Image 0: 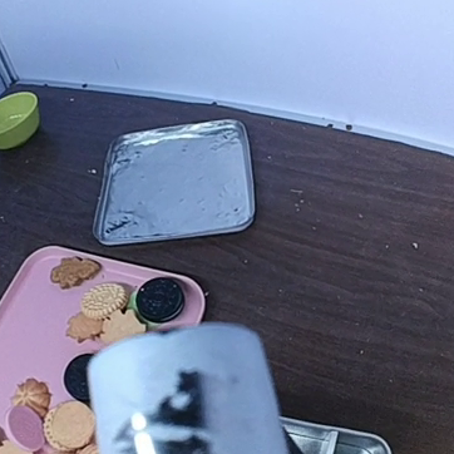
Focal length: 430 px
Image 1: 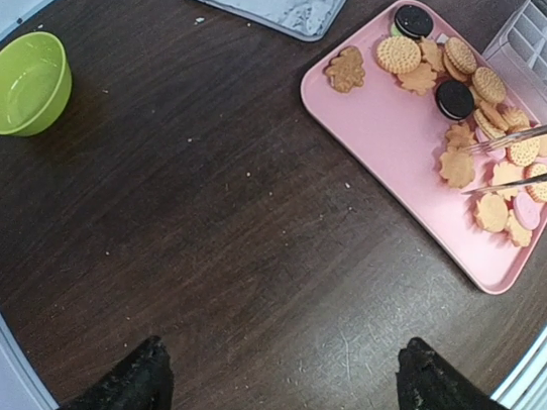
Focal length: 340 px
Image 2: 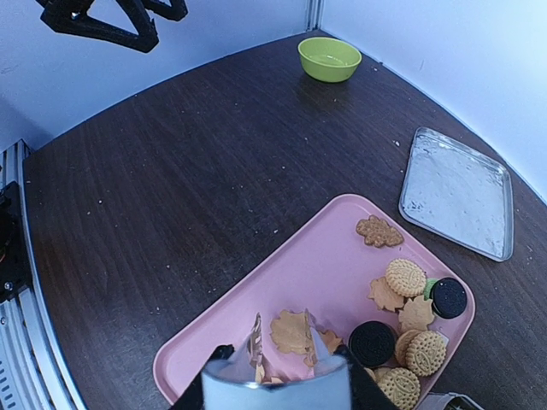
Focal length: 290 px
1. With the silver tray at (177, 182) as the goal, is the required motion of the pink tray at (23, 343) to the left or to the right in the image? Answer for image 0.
right
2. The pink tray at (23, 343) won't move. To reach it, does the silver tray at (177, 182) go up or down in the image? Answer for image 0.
down
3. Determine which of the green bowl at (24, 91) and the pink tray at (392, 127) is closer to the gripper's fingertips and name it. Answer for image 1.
pink tray
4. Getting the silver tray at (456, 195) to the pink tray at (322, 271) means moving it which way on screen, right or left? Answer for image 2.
left
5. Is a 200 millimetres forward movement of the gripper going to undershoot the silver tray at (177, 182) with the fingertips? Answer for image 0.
yes
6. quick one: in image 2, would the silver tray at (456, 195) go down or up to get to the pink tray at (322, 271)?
down
